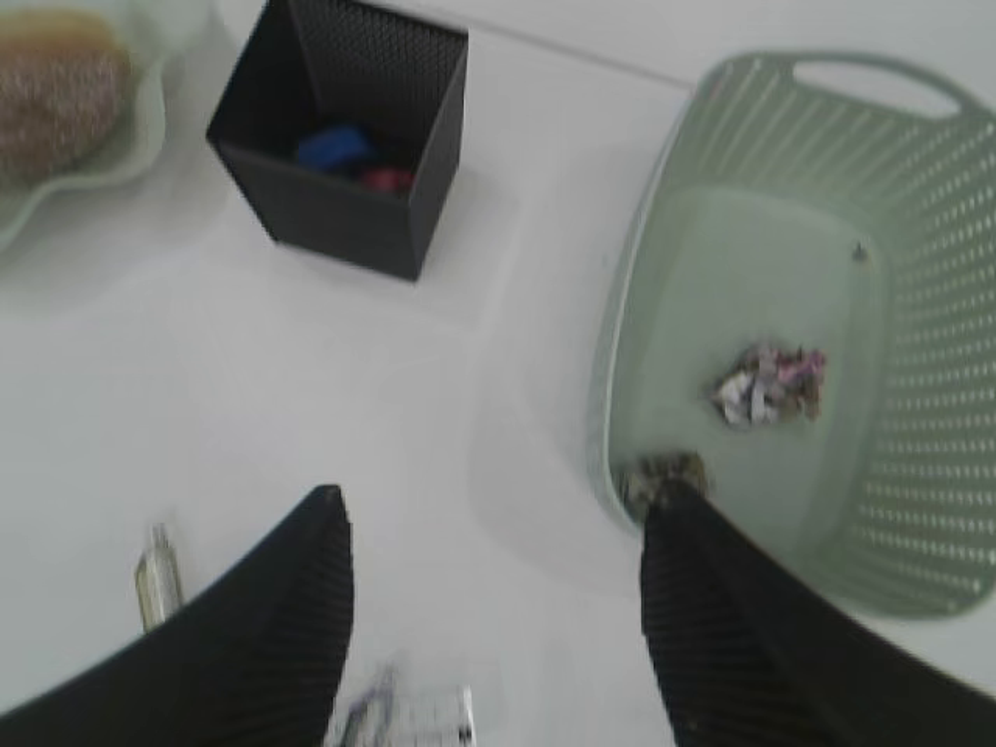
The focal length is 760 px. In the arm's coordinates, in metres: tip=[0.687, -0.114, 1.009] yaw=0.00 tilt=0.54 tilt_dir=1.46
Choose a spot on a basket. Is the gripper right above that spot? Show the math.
Basket: pixel (814, 217)
Spot straight below the gripper: (452, 456)
Gap right in the picture ~ 0.179 m
Gap up in the picture ~ 0.115 m
Picture right, in the arm's axes = (cos(yaw), sin(yaw)) = (cos(0.00), sin(0.00)) = (1.000, 0.000)
Picture up, in the arm's axes = (-sin(yaw), cos(yaw)) = (0.000, 1.000)
Move = gap right * picture right + gap up * picture up = 0.179 * (1.000, 0.000) + 0.115 * (0.000, 1.000) = (0.179, 0.115) m
Goal = tip + move = (0.687, -0.114) + (0.179, 0.115) = (0.866, 0.001) m
Length of the move = sqrt(0.179**2 + 0.115**2) = 0.213 m
Lined up (within 0.02 m)? 0.213 >= 0.02, so no
